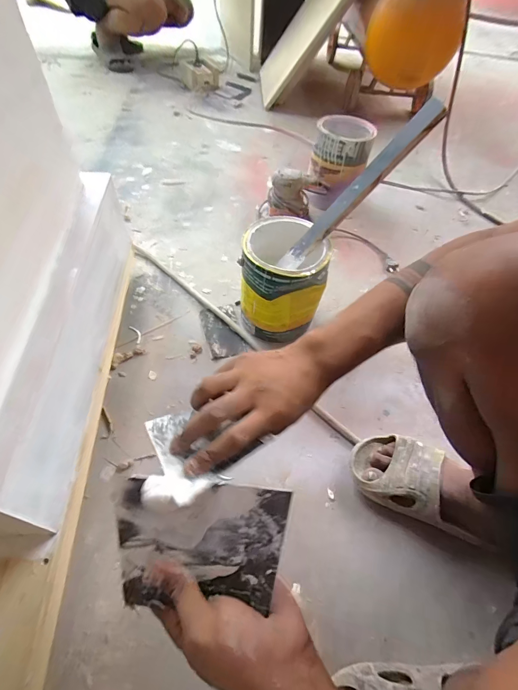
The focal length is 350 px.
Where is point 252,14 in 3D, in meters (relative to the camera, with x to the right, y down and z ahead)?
(-0.030, -1.493, 1.573)

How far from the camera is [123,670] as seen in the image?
0.435 metres

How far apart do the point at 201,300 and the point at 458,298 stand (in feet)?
2.002

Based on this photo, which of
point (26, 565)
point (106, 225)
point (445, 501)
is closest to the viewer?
point (26, 565)

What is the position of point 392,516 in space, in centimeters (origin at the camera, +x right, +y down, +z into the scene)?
(21.4, 27.6, 55.9)

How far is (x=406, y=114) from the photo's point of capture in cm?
150.6

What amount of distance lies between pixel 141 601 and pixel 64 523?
0.223m

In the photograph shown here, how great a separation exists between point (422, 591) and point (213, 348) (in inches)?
20.93

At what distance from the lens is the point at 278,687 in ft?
0.771

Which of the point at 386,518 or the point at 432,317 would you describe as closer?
the point at 432,317

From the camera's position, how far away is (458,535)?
0.524 meters

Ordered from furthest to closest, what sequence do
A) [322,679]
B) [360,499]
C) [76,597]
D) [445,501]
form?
[360,499]
[445,501]
[76,597]
[322,679]

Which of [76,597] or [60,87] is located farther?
[60,87]

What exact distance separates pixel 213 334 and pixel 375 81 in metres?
1.272

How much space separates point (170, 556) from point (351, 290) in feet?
2.309

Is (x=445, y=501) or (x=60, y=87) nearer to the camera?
(x=445, y=501)

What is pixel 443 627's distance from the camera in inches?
18.97

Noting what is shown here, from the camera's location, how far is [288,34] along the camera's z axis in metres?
1.975

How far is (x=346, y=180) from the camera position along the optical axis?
944 mm

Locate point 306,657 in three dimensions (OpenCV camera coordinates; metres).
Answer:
(0.035, 0.233, 0.259)

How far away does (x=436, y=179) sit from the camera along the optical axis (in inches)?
47.19

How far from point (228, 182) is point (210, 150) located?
9.16 inches

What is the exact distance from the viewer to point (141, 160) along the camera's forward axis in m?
1.129
